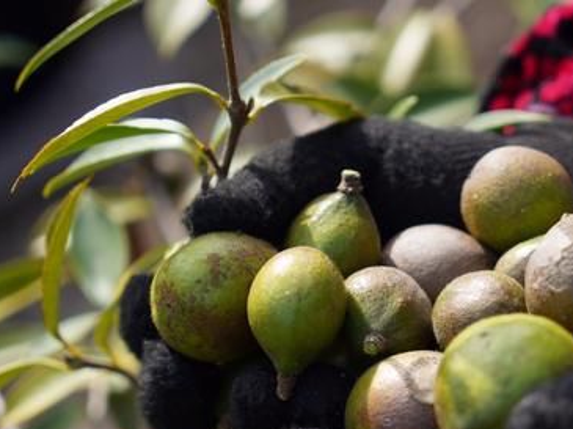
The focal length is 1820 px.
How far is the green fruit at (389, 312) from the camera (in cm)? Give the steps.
Opposite edges: (381, 265), (381, 357)
True size ≈ 2.5 cm
Size in the image = 357 − 265 = 92 px
Depth = focal length × true size ÷ size in the image = 1820 × 2.5 ÷ 92 = 49.5 cm
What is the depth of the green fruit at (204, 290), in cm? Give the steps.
Opposite edges: (217, 232), (216, 364)
True size ≈ 3.6 cm
Size in the image = √((217 − 216)² + (364 − 232)²) = 132 px
Depth = focal length × true size ÷ size in the image = 1820 × 3.6 ÷ 132 = 49.6 cm
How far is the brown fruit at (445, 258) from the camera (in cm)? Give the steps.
Opposite edges: (384, 251), (492, 263)
True size ≈ 3.1 cm
Size in the image = √((492 − 384)² + (263 − 251)²) = 109 px
Depth = focal length × true size ÷ size in the image = 1820 × 3.1 ÷ 109 = 51.8 cm
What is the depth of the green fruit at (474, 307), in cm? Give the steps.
Opposite edges: (432, 328), (522, 286)
True size ≈ 2.6 cm
Size in the image = √((522 − 432)² + (328 − 286)²) = 99 px
Depth = focal length × true size ÷ size in the image = 1820 × 2.6 ÷ 99 = 47.8 cm
